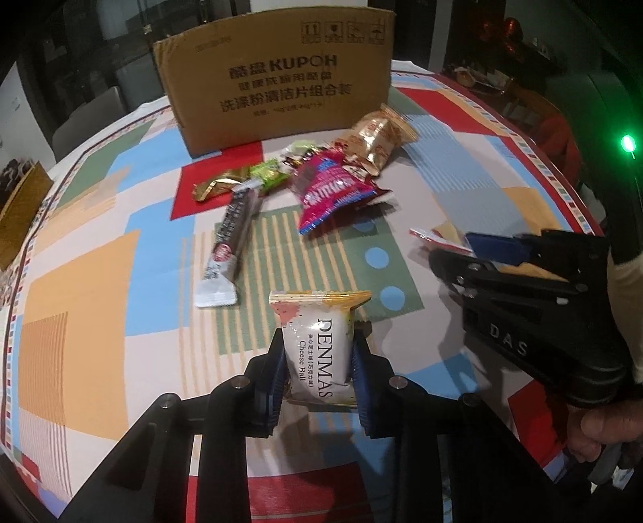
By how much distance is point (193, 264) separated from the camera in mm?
171

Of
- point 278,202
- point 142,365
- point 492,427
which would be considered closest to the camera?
point 492,427

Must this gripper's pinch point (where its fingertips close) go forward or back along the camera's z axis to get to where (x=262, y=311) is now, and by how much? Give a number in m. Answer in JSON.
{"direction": "forward", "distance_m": 0.021}

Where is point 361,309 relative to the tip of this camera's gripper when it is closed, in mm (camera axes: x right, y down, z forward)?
(27, -12, 20)

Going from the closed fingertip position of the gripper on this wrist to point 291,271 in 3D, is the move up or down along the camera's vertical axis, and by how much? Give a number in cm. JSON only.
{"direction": "up", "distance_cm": 3.6}

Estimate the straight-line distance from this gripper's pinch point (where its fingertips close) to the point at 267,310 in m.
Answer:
0.040

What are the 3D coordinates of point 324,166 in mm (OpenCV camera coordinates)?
(5, -78, 169)

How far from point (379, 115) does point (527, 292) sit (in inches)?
8.20

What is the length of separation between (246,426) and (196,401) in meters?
0.021

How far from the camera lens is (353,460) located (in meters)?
0.105

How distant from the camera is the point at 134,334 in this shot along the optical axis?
143mm

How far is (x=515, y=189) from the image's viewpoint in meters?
0.209

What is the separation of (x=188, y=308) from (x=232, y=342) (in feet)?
0.142

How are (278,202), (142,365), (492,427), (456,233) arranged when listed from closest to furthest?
(492,427) → (142,365) → (456,233) → (278,202)

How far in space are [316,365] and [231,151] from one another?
0.244 m

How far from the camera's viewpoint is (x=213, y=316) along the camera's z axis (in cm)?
15.0

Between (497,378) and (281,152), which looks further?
(281,152)

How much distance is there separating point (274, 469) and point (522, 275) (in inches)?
6.30

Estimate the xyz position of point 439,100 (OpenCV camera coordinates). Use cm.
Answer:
(22.1, -31.6, 33.0)

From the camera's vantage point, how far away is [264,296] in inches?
6.17

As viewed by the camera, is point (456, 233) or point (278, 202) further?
point (278, 202)

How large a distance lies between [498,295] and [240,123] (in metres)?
0.264

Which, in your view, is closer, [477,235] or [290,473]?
[290,473]

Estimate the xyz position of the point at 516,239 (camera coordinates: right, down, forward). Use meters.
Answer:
(0.128, -0.022, 0.121)

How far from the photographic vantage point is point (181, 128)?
19.7 centimetres

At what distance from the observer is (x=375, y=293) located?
0.155 metres

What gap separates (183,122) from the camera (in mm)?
192
